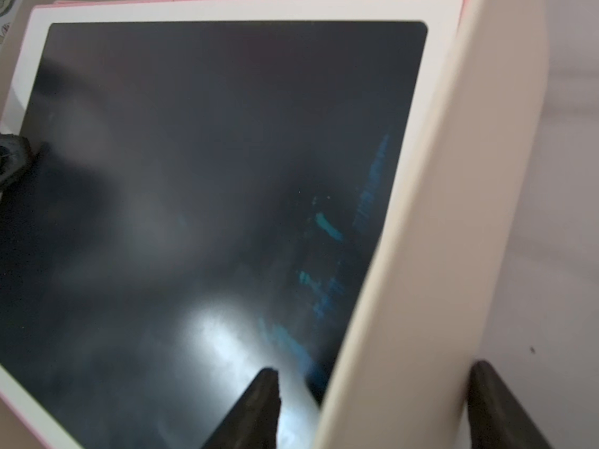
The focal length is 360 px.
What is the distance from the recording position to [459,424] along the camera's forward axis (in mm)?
95

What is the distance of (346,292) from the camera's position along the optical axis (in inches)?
4.23

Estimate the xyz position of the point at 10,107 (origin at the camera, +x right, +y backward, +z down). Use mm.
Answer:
(-166, -240, -65)

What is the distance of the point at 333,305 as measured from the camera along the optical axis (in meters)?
0.109

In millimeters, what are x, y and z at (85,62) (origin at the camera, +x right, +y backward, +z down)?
(-106, -200, -78)

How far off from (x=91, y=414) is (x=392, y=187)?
0.483 feet

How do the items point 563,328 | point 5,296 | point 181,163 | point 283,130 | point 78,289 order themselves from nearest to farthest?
point 563,328 → point 283,130 → point 181,163 → point 78,289 → point 5,296

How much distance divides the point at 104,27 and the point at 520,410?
229 millimetres

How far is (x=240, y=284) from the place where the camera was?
0.130 m

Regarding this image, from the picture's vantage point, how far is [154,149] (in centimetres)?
15.9

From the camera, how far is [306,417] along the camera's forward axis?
111mm

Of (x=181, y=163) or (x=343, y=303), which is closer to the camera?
(x=343, y=303)

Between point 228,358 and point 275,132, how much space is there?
0.073m

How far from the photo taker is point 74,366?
17.3cm

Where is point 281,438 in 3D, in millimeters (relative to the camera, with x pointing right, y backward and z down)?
(-4, -114, 59)

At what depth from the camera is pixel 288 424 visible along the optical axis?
11.4cm

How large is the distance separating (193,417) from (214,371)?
1.7 cm

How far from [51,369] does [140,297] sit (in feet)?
0.197

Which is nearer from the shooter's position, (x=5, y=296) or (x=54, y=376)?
(x=54, y=376)

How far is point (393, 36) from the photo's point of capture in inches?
3.93

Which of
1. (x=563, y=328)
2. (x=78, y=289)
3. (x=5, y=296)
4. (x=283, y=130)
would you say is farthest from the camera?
(x=5, y=296)

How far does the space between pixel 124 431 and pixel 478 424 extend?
0.427ft

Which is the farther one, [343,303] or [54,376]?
[54,376]
